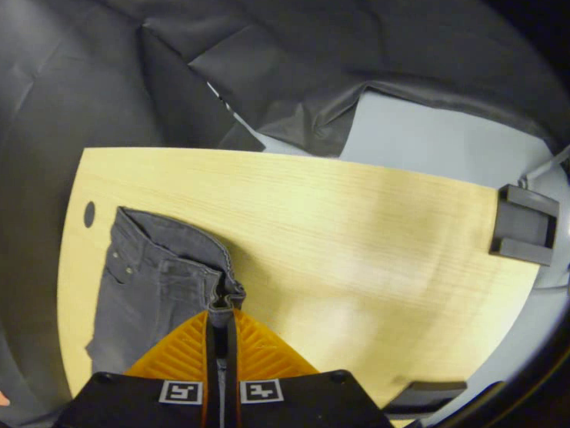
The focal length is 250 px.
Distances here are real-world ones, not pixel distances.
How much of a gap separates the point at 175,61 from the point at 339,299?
0.770m

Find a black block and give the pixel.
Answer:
(525,236)

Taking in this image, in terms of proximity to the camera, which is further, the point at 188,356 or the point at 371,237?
the point at 371,237

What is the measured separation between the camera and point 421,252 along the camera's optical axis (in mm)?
151

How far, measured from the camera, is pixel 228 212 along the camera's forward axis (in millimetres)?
221

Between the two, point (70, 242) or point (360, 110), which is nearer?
point (70, 242)

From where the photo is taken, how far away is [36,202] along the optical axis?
13.35 inches

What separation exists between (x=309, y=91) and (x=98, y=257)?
944mm

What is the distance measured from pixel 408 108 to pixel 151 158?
1043 mm

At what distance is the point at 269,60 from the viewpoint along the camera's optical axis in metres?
0.676

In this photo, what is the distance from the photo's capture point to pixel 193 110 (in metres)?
0.689

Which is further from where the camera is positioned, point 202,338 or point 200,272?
point 200,272

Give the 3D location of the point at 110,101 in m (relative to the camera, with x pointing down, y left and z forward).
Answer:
(-0.316, 0.399, 0.427)

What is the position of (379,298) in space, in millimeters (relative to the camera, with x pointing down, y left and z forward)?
(65, -70, 158)

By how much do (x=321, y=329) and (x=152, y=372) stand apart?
133 millimetres

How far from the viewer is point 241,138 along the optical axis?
1.027 metres

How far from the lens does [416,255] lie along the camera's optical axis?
152 millimetres

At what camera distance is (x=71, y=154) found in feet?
1.276
